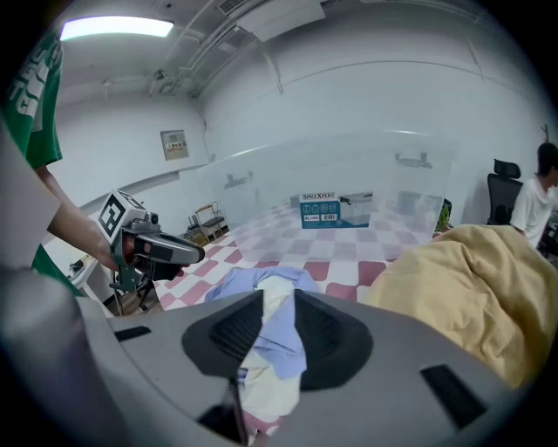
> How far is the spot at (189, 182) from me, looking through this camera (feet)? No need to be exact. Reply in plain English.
I'd estimate 7 feet.
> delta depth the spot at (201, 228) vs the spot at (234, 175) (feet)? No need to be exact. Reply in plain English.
The spot at (201, 228) sits 6 feet further back.
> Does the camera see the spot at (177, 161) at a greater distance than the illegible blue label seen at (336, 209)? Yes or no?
Yes
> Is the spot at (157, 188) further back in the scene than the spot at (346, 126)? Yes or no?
Yes
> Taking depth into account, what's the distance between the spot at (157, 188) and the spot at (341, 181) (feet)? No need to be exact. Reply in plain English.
That's roughly 9 feet.
